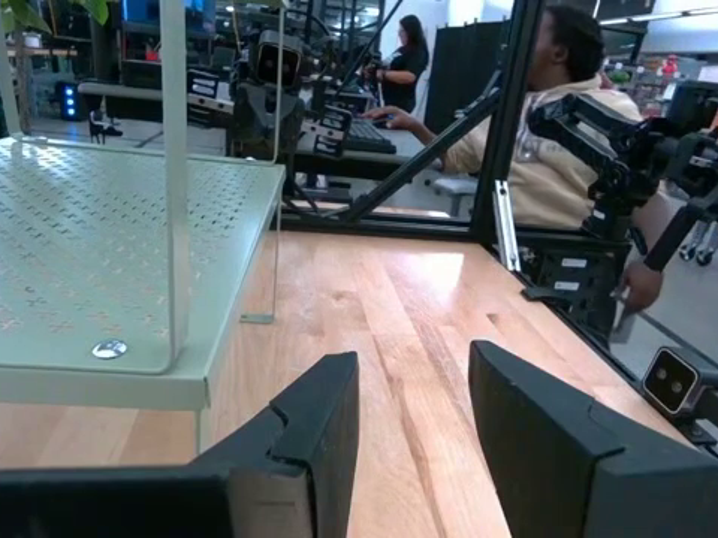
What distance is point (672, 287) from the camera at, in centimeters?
313.4 cm
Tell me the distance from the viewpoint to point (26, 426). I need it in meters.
0.316 m
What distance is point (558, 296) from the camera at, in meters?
0.609 m
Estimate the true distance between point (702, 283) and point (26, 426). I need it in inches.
155.3 in
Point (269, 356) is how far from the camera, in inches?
16.8 in
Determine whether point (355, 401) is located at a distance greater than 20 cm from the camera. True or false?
false
